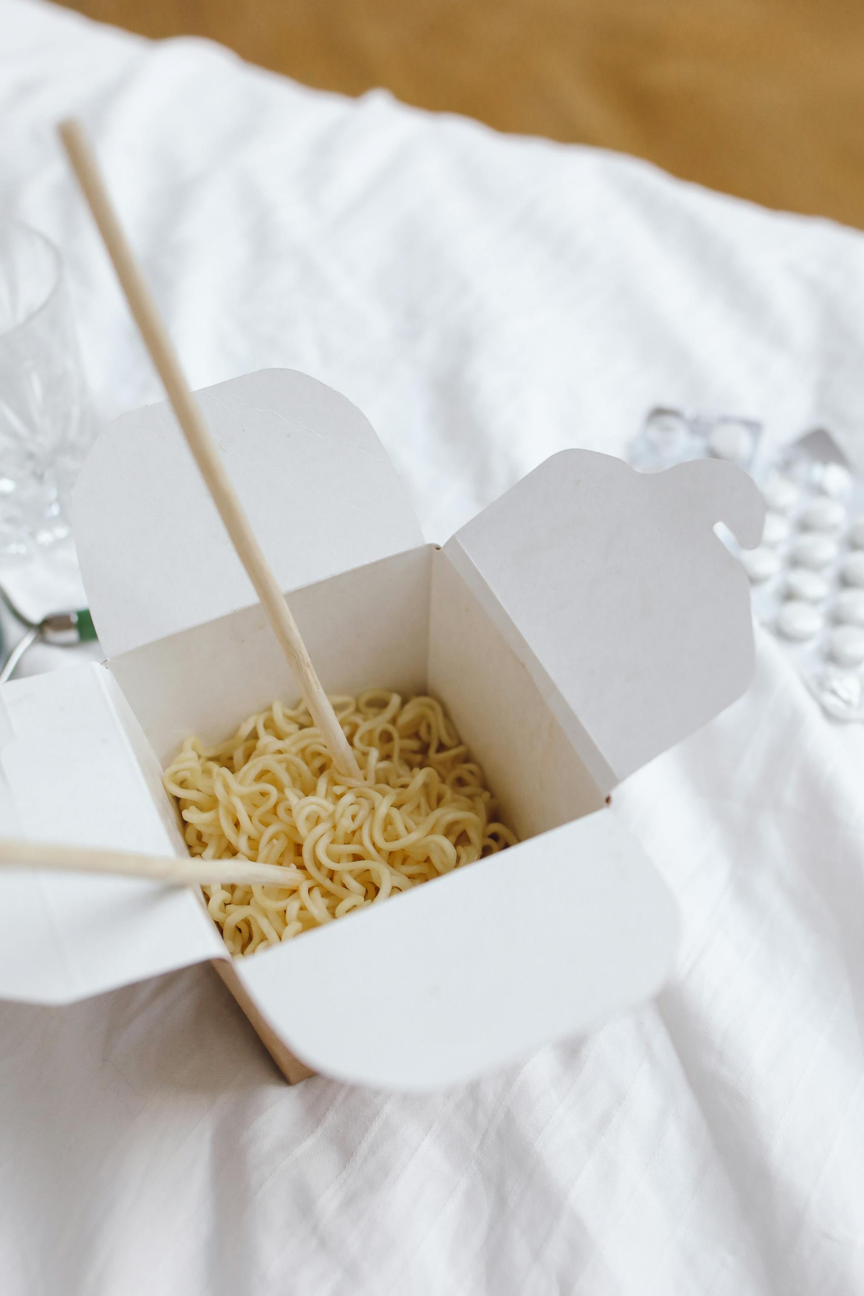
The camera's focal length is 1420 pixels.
The picture puts the wooden chopstick located at x=205, y=446 at a depth of 31.6cm.
The picture puts the cardboard box flap located at x=474, y=960 at a depth of 30.8cm.
Point x=136, y=591 sits 39.3cm from the camera.
The estimated depth of point x=415, y=1056 from the camera is 29.1cm.
In camera coordinates, point x=20, y=955 has a depth of 30.3cm.
The depth at point x=390, y=663 is 46.3cm.
Measured point to point, the cardboard box flap located at x=474, y=960 and the wooden chopstick located at x=205, y=446 are 12.7cm apart.
